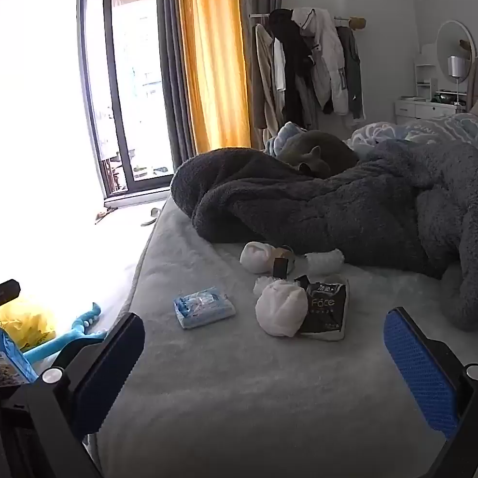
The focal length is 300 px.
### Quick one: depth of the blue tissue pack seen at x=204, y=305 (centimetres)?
37.5

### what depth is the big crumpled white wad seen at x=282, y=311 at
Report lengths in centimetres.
33.5

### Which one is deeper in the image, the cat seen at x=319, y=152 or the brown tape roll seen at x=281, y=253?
cat

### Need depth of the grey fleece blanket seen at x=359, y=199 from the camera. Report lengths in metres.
0.522

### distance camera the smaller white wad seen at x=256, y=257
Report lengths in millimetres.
480

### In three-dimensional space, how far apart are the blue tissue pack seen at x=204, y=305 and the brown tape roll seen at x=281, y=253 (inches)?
6.1

